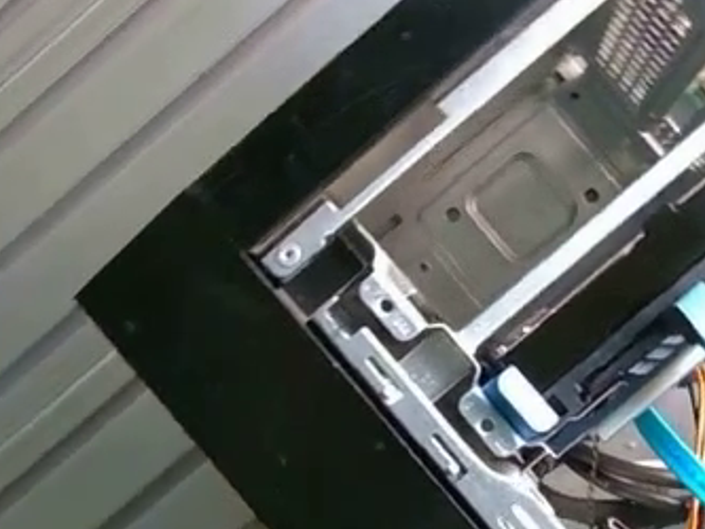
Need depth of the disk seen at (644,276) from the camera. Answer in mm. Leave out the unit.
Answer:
190
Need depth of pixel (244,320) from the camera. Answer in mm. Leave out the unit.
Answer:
182
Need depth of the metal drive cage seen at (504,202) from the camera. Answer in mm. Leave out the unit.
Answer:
345
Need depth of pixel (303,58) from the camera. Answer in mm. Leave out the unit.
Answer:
370
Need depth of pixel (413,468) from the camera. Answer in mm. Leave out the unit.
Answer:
174
